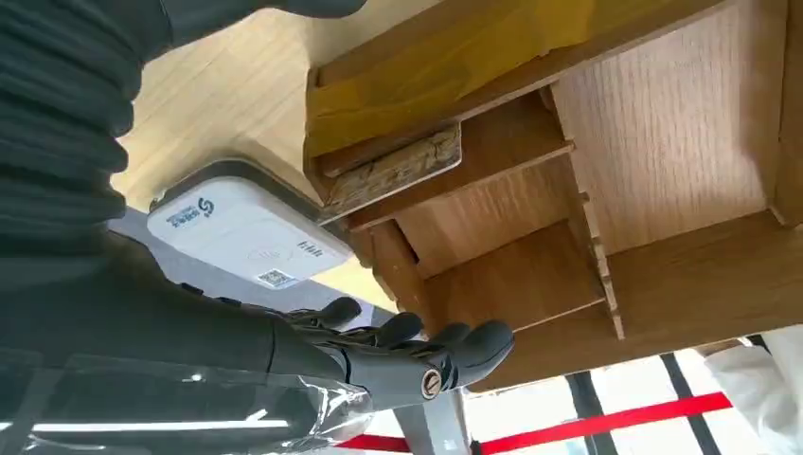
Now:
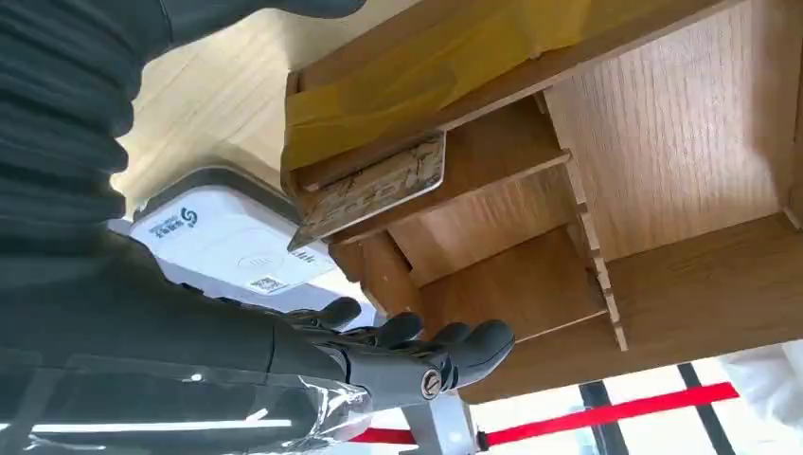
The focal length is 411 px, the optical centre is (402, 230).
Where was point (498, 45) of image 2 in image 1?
[509, 43]
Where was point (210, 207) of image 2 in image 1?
[226, 197]
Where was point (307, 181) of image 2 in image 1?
[329, 167]
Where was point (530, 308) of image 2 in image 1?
[533, 297]
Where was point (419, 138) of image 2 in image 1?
[436, 128]
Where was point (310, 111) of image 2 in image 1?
[331, 103]
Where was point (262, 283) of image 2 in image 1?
[270, 277]
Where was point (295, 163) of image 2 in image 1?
[318, 150]
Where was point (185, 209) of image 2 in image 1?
[202, 199]
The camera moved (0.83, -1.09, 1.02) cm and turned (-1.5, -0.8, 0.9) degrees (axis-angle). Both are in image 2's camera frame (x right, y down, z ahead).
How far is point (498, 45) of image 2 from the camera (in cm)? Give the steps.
Match in image 1: (509, 43)
Lens distortion: small
With the camera's turn undone = (509, 43) rotated by (1.5, 0.8, -0.9) degrees = (513, 27)
Parallax in y = 27 - 45 = -18 px
Pixels from centre = 27 - 230 = -203 px
Depth = (focal length * move down - pixels from centre * move ahead) / parallax = (411 * (-1.09) - (-203) * 1.02) / (-18) = (-447.99 - (-207.06)) / (-18) = -240.93 / (-18) = 13.4 cm
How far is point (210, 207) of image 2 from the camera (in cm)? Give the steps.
Match in image 1: (226, 197)
Lens distortion: small
With the camera's turn undone = (226, 197) rotated by (1.5, 0.8, -0.9) degrees = (232, 189)
Parallax in x = 232 - 210 = 22 px
Pixels from centre = 232 - 402 = -170 px
Depth = (focal length * move right - pixels from centre * move ahead) / parallax = (411 * 0.83 - (-170) * 1.02) / 22 = (341.13 - (-173.4)) / 22 = 514.53 / 22 = 23.4 cm
